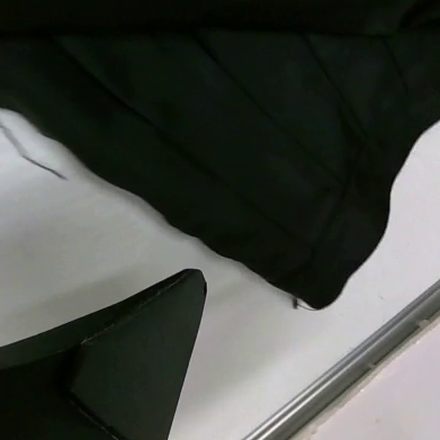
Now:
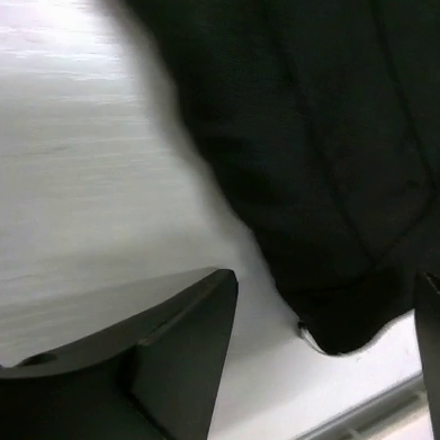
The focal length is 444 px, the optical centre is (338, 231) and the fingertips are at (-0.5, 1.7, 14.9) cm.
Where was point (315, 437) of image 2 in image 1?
[338, 376]
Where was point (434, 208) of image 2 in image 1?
[349, 198]
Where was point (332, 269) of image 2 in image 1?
[286, 263]
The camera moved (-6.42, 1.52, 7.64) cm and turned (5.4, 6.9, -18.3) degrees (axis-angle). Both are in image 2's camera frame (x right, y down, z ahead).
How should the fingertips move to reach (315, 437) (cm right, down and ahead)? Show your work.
In image 1: (338, 376)
Lens distortion: small
With the camera's turn undone = (338, 376) rotated by (-5.4, -6.9, 18.3) degrees = (229, 409)
Parallax in x = 229 − 315 = -86 px
Pixels from centre = 229 − 338 = -109 px
Depth = (focal length × move right − pixels from centre × move ahead) ÷ parallax = (444 × (-6.42) − (-109) × 7.64) ÷ (-86) = (-2850.48 − (-832.76)) ÷ (-86) = -2017.72 ÷ (-86) = 23.5 cm
Right of the camera = (x − centre x) × depth ÷ focal length = (315 − 338) × 23.5 ÷ 444 = -1.2 cm
Down from the camera = (y − centre y) × depth ÷ focal length = (437 − 231) × 23.5 ÷ 444 = 10.9 cm
From the fingertips = (right, down, depth) − fingertips = (-1.2, 10.9, 23.5) − (-0.5, 1.7, 14.9) = (-0.7, 9.2, 8.6) cm
Between the fingers? no
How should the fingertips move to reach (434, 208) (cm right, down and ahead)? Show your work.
In image 1: (349, 198)
Lens distortion: small
With the camera's turn undone = (349, 198) rotated by (-5.4, -6.9, 18.3) degrees = (300, 236)
Parallax in x = 300 − 434 = -134 px
Pixels from centre = 300 − 338 = -38 px
Depth = (focal length × move right − pixels from centre × move ahead) ÷ parallax = (444 × (-6.42) − (-38) × 7.64) ÷ (-134) = (-2850.48 − (-290.32)) ÷ (-134) = -2560.16 ÷ (-134) = 19.1 cm
Right of the camera = (x − centre x) × depth ÷ focal length = (434 − 338) × 19.1 ÷ 444 = 4.1 cm
Down from the camera = (y − centre y) × depth ÷ focal length = (208 − 231) × 19.1 ÷ 444 = -1.0 cm
From the fingertips = (right, down, depth) − fingertips = (4.1, -1.0, 19.1) − (-0.5, 1.7, 14.9) = (4.6, -2.7, 4.2) cm
Between the fingers? no
